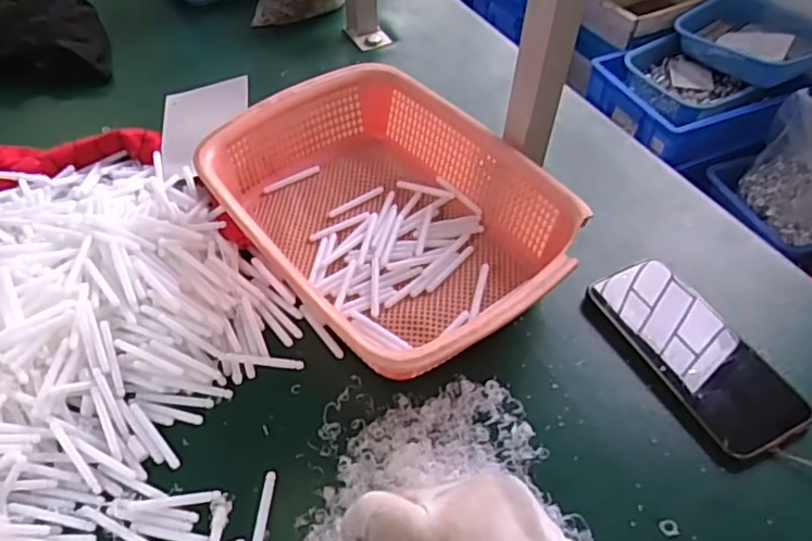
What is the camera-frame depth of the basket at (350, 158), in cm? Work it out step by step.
Edges: (284, 89), (500, 329)
Real size parallel to the image plane ≈ 27.1 cm
Size in the image = sqrt((500 - 284)^2 + (329 - 89)^2) = 323 px
Focal length ≈ 620 px
Depth = focal length * real size / size in the image = 620 * 27.1 / 323 = 52.0 cm
